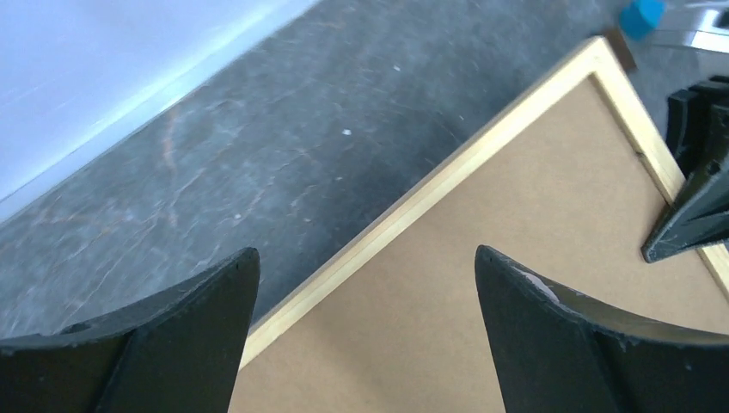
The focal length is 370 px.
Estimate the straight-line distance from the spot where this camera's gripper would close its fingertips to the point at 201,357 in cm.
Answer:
7.0

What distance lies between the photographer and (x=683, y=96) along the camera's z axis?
0.885ft

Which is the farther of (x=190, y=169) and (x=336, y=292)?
(x=190, y=169)

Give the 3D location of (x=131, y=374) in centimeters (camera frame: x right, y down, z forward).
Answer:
(-4.5, 3.1, 6.9)

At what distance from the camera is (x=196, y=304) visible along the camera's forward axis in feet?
0.309

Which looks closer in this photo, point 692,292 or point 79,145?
point 692,292

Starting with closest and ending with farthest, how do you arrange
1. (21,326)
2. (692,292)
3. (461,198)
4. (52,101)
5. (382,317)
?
(461,198)
(382,317)
(692,292)
(52,101)
(21,326)

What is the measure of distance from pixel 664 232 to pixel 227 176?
0.417 meters

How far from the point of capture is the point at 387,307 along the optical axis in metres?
0.281

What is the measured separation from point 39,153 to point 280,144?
0.260m

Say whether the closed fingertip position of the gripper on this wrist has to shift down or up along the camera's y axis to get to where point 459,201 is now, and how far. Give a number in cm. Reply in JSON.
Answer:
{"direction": "up", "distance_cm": 2.3}

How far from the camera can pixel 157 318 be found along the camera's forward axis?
0.080m

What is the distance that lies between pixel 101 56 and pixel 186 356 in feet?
1.265

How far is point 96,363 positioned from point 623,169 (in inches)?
12.29

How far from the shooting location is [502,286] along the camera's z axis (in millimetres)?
116

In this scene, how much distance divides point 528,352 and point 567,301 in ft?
0.061

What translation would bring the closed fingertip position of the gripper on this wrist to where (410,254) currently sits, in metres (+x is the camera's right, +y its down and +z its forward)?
(0.031, 0.015, 0.123)

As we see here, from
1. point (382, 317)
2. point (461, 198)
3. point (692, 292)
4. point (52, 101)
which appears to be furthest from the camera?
point (52, 101)

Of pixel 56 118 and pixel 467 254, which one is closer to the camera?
pixel 467 254

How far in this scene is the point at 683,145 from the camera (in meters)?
0.276

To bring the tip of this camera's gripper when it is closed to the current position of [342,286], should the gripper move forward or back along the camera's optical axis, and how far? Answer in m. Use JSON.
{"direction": "forward", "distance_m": 0.123}

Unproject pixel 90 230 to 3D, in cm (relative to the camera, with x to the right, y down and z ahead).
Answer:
(-31.6, 2.5, 41.5)

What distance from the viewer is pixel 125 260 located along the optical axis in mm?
413

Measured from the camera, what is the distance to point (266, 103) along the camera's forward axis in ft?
1.426

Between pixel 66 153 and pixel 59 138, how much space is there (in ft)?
0.074

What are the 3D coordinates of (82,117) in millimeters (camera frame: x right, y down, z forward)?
(-313, -98, 399)

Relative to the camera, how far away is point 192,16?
383mm
